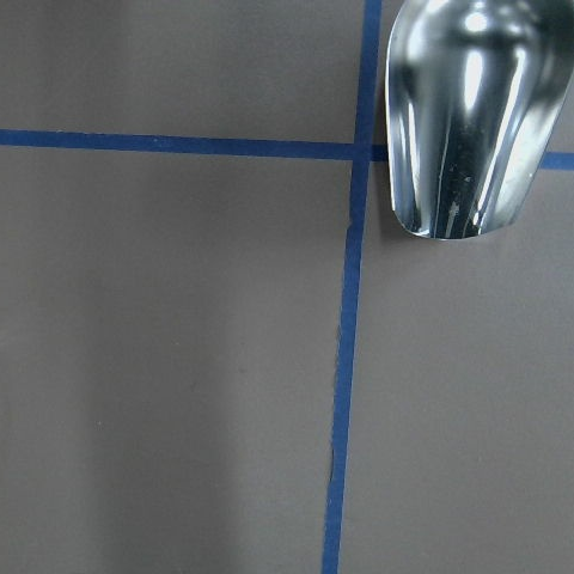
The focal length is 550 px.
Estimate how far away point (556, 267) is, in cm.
32.7
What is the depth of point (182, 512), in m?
0.353
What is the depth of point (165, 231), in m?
0.346
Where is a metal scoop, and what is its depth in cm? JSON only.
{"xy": [475, 108], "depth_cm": 30.1}
